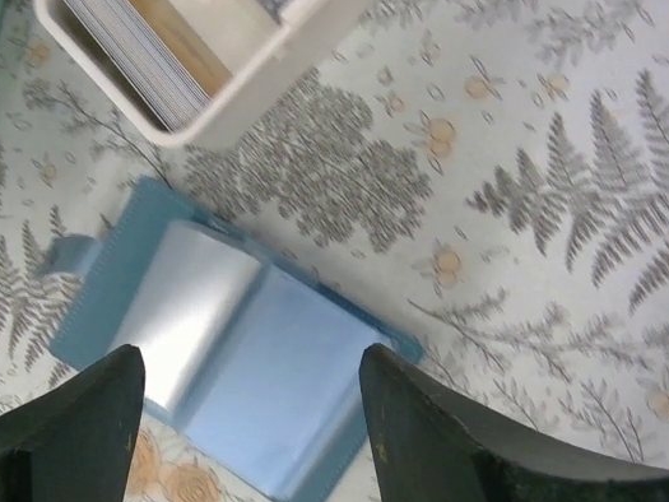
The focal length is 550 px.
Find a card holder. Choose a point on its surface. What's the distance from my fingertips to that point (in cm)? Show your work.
Where the fingertips would meet: at (250, 357), depth: about 14.9 cm
Card holder: at (250, 337), depth: about 26.3 cm
Ahead = object depth - fingertip depth = 26.3 - 14.9 = 11.4 cm
Right of the fingertips: about -0.1 cm
Down from the fingertips: about 0.4 cm
Total distance = sqrt(ahead^2 + right^2 + down^2) = sqrt(11.4^2 + (-0.1)^2 + 0.4^2) = 11.4 cm
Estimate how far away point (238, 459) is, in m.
0.264
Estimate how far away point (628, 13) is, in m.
0.233
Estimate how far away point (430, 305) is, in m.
0.255
